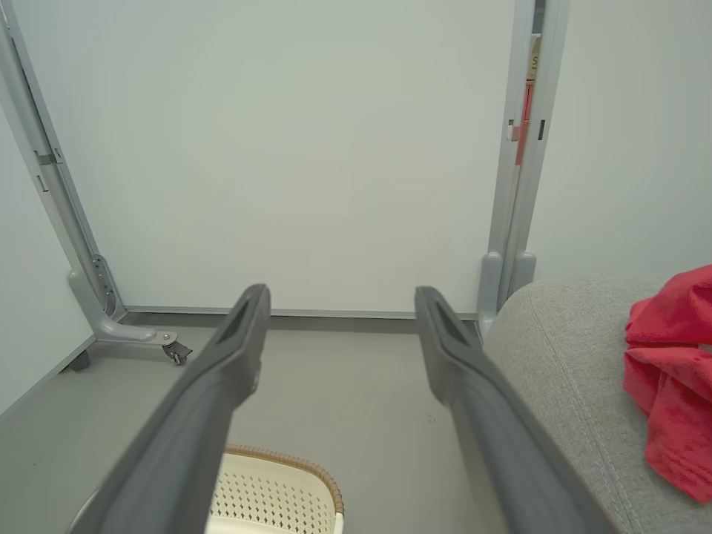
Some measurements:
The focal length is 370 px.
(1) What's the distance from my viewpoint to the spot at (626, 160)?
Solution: 68.5 cm
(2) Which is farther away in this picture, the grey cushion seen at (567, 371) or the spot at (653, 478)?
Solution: the grey cushion seen at (567, 371)
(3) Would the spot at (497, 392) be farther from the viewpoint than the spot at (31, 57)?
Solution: no
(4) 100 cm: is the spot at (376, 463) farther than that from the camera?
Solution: no
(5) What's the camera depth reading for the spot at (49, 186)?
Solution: 74.0 cm
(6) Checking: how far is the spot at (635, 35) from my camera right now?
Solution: 59.7 cm
